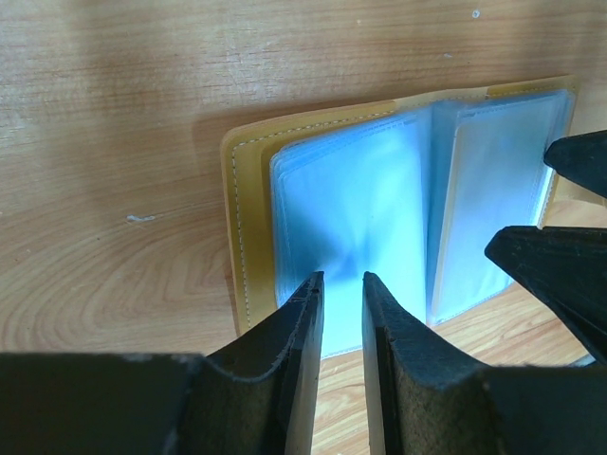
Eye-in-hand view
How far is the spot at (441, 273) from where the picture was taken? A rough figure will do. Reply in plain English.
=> That's 0.16 meters.
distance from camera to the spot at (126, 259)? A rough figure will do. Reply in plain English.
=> It's 0.12 meters away.
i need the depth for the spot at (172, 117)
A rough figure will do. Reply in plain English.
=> The spot at (172, 117) sits about 0.11 meters away.
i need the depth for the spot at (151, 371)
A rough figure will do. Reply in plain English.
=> The depth is 0.03 meters.
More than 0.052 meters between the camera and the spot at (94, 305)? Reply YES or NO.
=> YES
